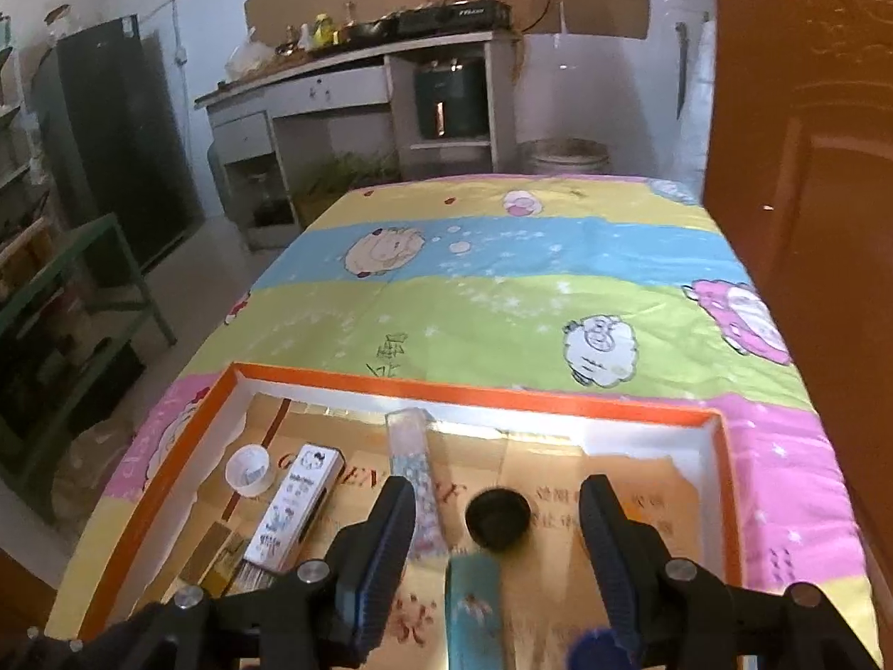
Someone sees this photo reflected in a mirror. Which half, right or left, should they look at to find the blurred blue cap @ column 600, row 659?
left
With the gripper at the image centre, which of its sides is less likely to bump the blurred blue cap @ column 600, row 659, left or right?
left
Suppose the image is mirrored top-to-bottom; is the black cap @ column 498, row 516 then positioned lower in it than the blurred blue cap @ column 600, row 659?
yes
